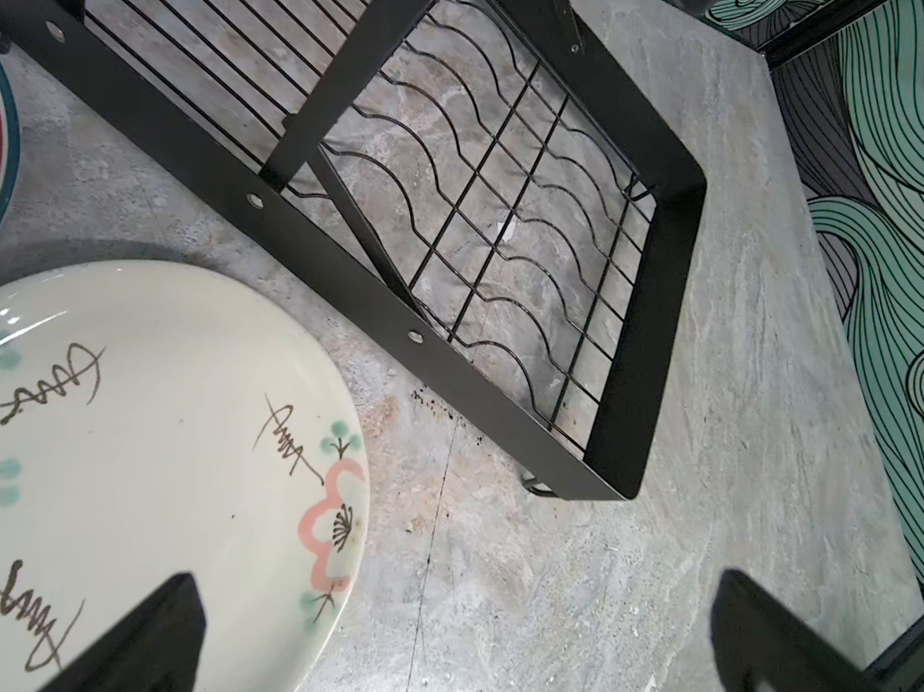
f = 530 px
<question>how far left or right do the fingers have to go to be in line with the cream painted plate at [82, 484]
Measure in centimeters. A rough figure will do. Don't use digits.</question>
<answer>left sixteen centimetres</answer>
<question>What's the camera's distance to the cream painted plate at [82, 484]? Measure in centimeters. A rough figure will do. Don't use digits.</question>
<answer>twenty-two centimetres</answer>
